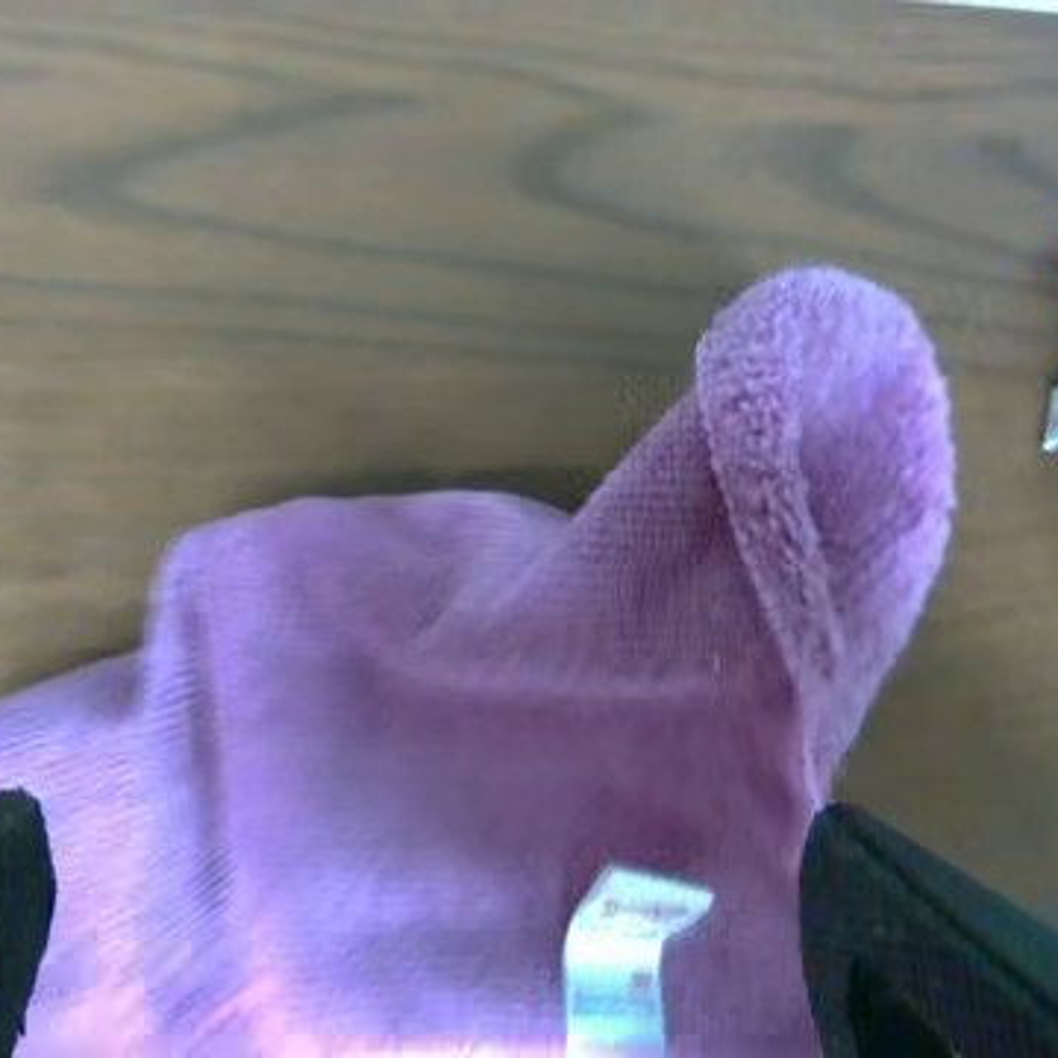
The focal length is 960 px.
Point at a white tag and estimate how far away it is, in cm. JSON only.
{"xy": [627, 941], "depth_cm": 17.7}
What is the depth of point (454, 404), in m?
0.260
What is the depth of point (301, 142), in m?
0.287
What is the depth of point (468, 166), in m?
0.292
